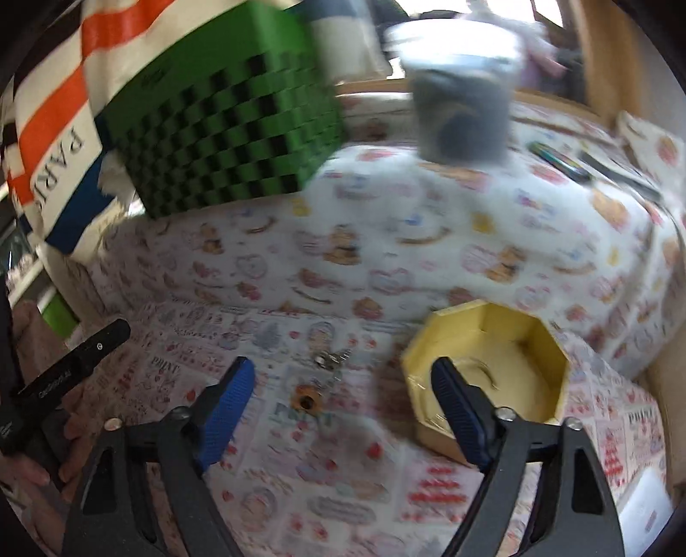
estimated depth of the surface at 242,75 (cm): 10.2
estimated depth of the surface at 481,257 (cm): 17.9
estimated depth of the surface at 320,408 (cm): 19.3
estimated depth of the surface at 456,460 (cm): 13.9
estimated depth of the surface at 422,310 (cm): 23.1
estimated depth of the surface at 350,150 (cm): 20.5
